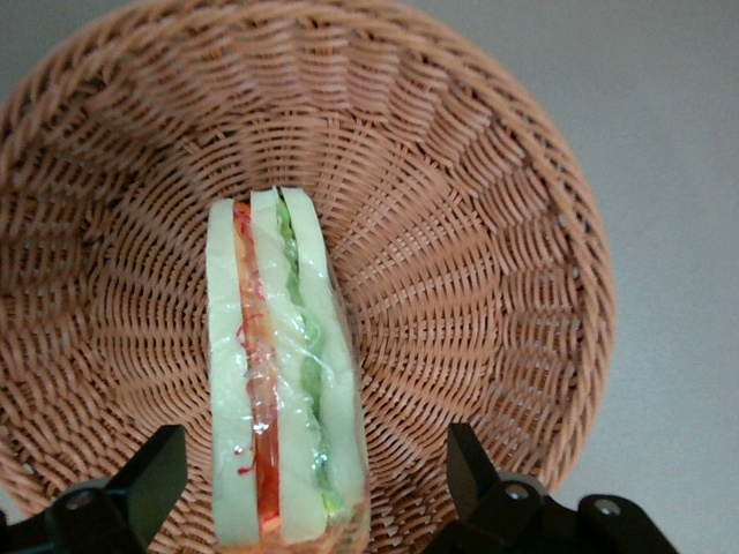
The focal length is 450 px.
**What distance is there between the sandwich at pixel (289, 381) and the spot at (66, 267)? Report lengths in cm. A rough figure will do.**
Straight line: 15 cm.

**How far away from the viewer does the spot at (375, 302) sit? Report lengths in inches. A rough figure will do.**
That's 9 in.

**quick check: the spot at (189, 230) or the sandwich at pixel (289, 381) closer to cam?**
The sandwich at pixel (289, 381) is the nearer one.

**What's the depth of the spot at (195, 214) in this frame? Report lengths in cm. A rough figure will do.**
The spot at (195, 214) sits about 22 cm away.

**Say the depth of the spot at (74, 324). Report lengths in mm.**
Somewhere near 230 mm.

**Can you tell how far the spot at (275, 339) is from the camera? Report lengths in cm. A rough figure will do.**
It's about 16 cm away.

